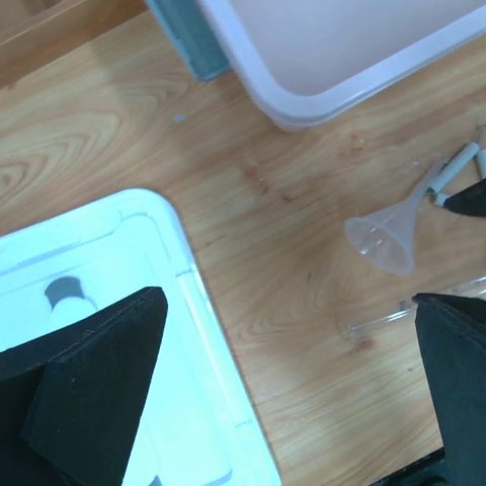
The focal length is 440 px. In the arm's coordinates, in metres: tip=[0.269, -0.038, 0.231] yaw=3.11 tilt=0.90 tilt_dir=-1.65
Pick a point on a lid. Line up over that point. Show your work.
Lid: pixel (52, 272)
Where the gripper would land: (276, 276)
Offset right in the picture ~ -0.181 m
Offset up in the picture ~ -0.001 m
Picture right, in the arm's axes = (cos(yaw), sin(yaw)) = (cos(3.11), sin(3.11)) = (-1.000, 0.032)
Picture up, in the arm's axes = (-sin(yaw), cos(yaw)) = (-0.032, -1.000)
Move = offset right * picture right + offset up * picture up = -0.181 * (-1.000, 0.032) + (-0.001) * (-0.032, -1.000) = (0.181, -0.005) m
Goal = tip + move = (0.269, -0.038) + (0.181, -0.005) = (0.450, -0.043) m
Length of the move = sqrt(0.181**2 + (-0.005)**2) = 0.181 m
Already lined up (within 0.02 m)? 0.181 >= 0.02, so no
